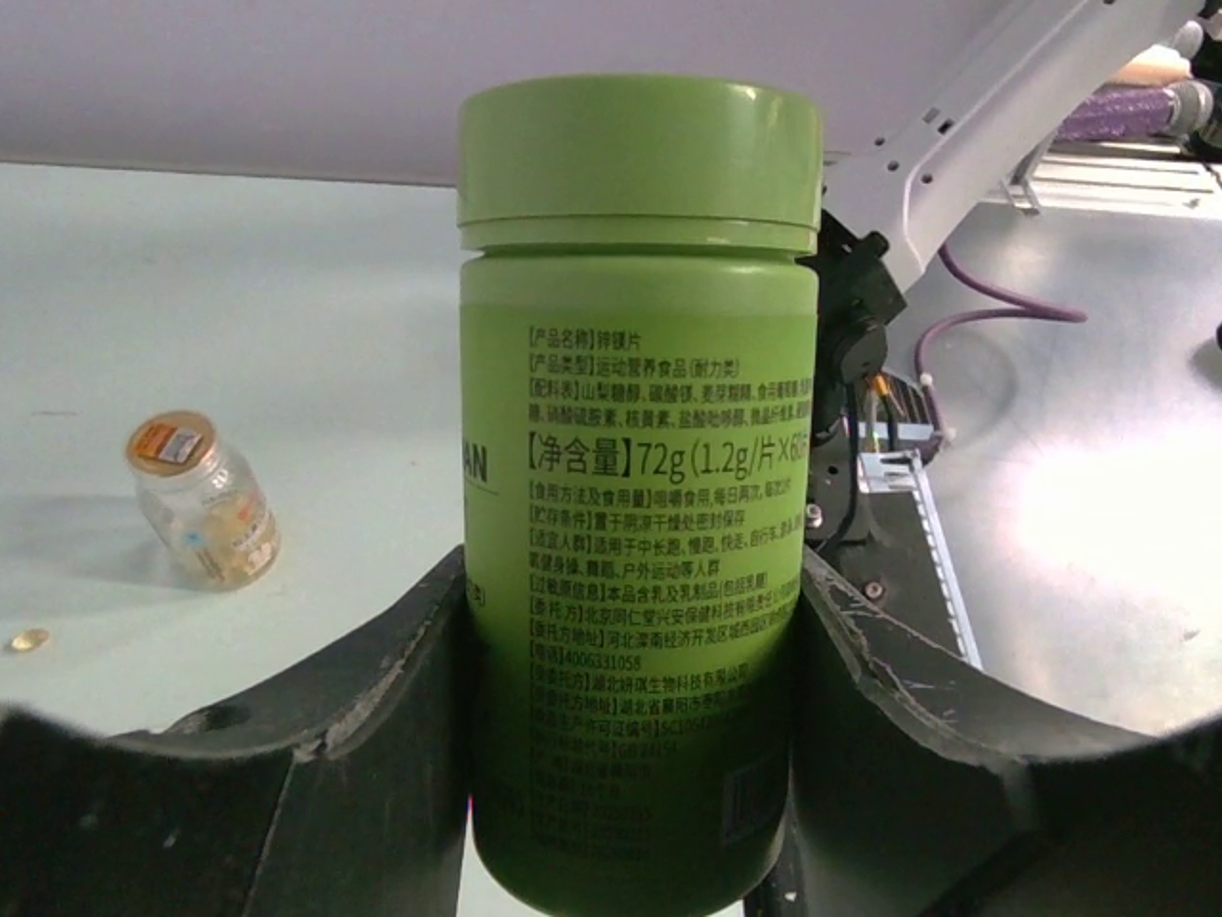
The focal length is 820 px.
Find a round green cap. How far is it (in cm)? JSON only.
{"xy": [608, 161], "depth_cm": 8.9}
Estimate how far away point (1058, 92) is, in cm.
38.6
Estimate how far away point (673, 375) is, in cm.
9.5
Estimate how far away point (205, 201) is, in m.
0.614
